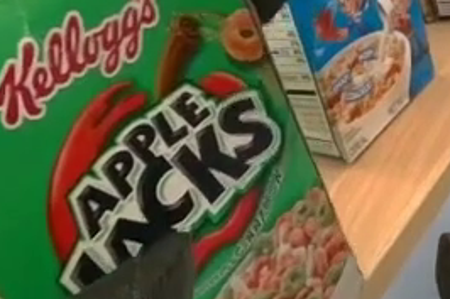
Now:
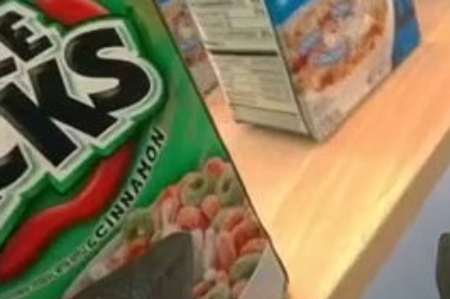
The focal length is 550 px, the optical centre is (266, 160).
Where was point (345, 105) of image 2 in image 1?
[371, 132]
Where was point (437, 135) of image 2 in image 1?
[448, 158]
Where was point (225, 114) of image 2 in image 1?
hidden
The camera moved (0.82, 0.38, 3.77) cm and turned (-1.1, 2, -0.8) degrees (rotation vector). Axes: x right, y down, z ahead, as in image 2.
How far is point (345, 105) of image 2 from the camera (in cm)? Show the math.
In image 1: (371, 132)
Lens distortion: small
Corrected for the turn = (371, 132) rotated by (1.1, -2, 0.8) degrees = (352, 123)
Shift in y = 123 − 105 = 18 px
Pixels from centre = 123 − 160 = -37 px
Depth = (focal length × move down − pixels from centre × move ahead) ÷ shift = (550 × 0.38 − (-37) × 3.77) ÷ 18 = (209 − (-139.49)) ÷ 18 = 348.49 ÷ 18 = 19.4 cm
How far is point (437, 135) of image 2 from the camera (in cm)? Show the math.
In image 1: (448, 158)
Lens distortion: small
Corrected for the turn = (448, 158) rotated by (1.1, -2, 0.8) degrees = (427, 150)
Shift in y = 150 − 135 = 15 px
Pixels from centre = 150 − 160 = -10 px
Depth = (focal length × move down − pixels from centre × move ahead) ÷ shift = (550 × 0.38 − (-10) × 3.77) ÷ 15 = (209 − (-37.7)) ÷ 15 = 246.7 ÷ 15 = 16.4 cm
